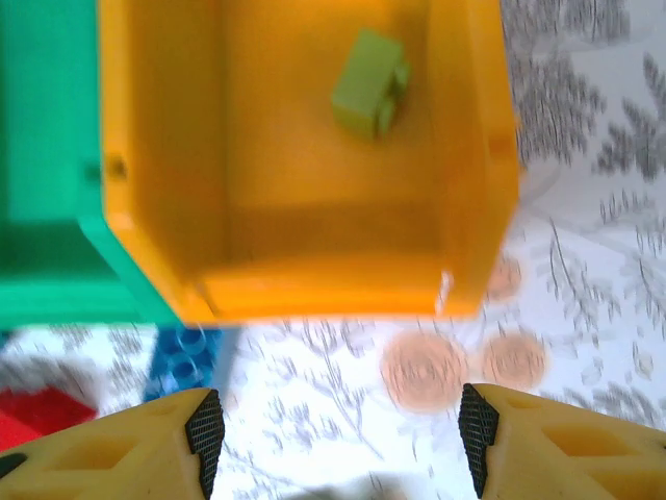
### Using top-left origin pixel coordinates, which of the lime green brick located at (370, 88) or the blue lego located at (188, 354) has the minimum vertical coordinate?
the lime green brick

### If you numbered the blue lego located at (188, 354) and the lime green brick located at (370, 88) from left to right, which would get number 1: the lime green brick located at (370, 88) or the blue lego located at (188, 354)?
the blue lego

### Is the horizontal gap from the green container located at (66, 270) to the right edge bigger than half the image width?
yes

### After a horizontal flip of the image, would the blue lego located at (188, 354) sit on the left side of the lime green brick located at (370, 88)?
no

